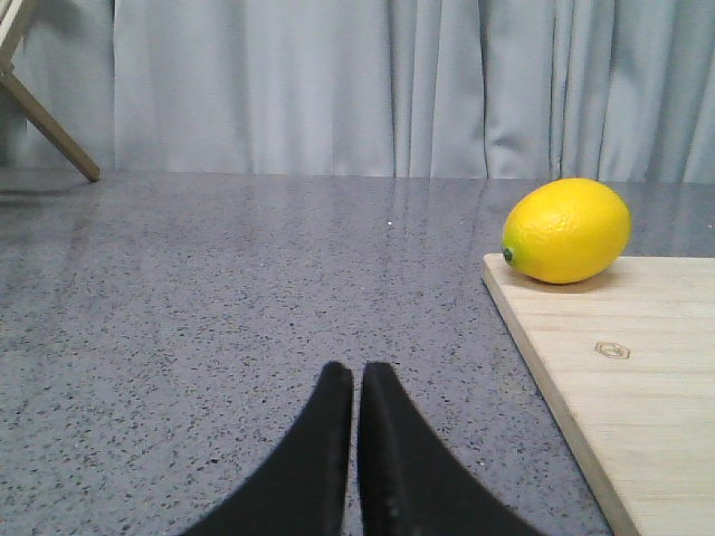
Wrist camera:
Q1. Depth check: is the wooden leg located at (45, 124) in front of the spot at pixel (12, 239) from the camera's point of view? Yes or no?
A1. no

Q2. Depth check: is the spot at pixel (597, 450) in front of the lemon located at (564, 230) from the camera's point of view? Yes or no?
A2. yes

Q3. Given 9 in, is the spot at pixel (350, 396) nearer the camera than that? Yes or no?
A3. yes

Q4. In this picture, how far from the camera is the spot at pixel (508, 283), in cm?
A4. 36.4

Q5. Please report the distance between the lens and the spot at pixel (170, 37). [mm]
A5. 668

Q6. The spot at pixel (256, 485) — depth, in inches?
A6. 2.7

